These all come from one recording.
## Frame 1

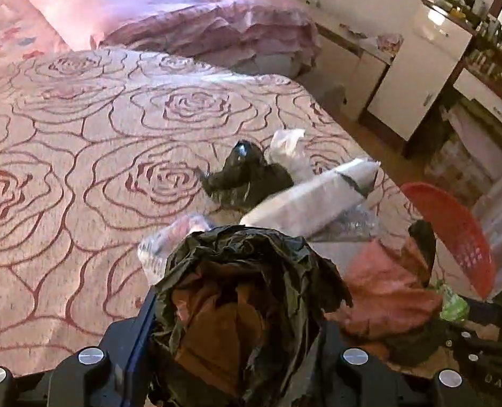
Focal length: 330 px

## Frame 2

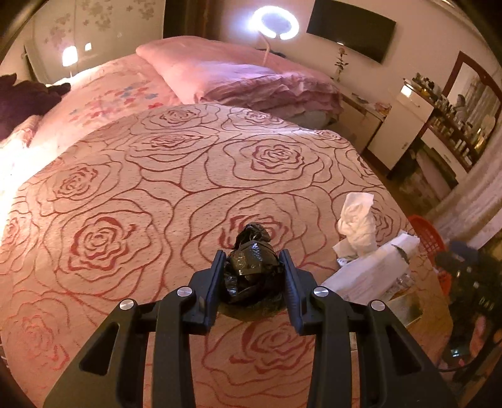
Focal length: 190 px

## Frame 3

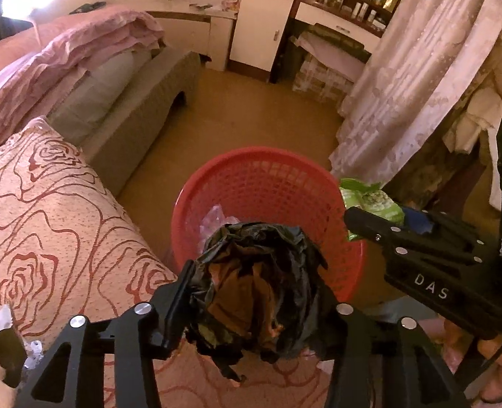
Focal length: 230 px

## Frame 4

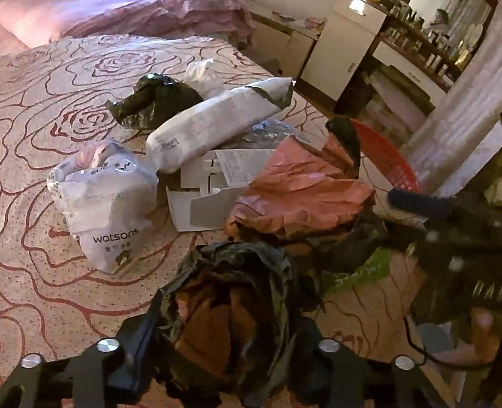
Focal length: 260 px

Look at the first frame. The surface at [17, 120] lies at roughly 25.1 cm from the camera.
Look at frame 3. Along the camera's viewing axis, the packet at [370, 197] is 17.5 cm out.
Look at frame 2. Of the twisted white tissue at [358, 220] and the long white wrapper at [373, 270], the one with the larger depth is the twisted white tissue.
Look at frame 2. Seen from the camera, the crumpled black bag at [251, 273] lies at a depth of 9.3 cm.
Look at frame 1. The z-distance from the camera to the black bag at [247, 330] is 8.4 cm.
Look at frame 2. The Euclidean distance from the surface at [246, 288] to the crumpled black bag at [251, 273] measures 0.8 cm.
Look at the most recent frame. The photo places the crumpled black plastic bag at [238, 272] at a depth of 9.2 cm.
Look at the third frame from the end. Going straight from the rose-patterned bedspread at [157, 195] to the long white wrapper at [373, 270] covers 21.1 cm.
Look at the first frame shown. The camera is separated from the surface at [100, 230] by 20.9 cm.
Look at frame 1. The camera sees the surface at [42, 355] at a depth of 14.2 cm.
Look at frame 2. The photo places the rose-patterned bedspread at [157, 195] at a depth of 17.7 cm.
